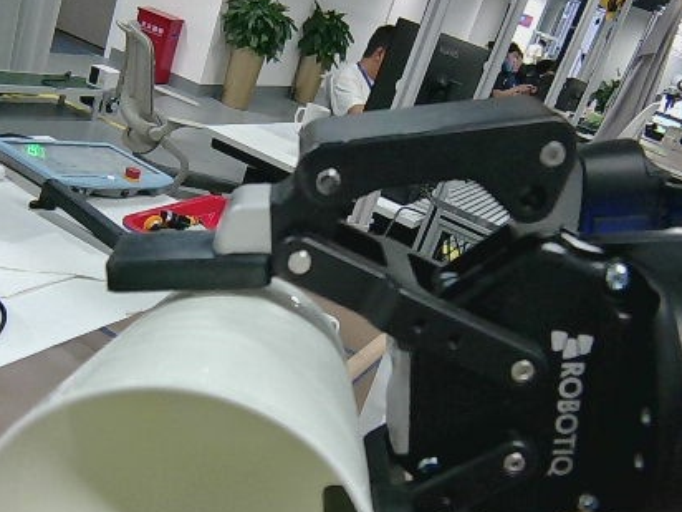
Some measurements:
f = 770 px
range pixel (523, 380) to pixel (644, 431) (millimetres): 28
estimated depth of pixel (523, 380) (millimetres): 173
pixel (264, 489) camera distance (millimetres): 193
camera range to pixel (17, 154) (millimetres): 1345
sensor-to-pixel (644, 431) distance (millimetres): 171
